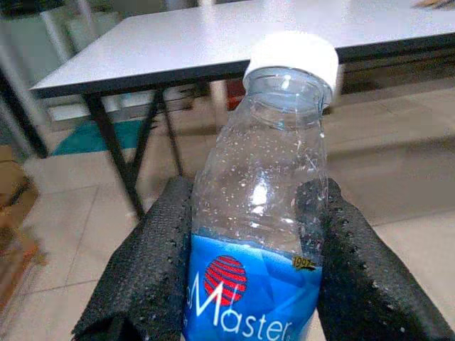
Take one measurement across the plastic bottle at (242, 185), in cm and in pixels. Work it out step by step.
True span ≈ 3.6 cm
Edge pixels: (196, 182), (326, 193)
Span in the image = √((326 − 196)² + (193 − 182)²) = 130 px
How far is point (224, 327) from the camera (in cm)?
6.3
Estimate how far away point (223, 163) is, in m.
0.078
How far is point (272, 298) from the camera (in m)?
0.064
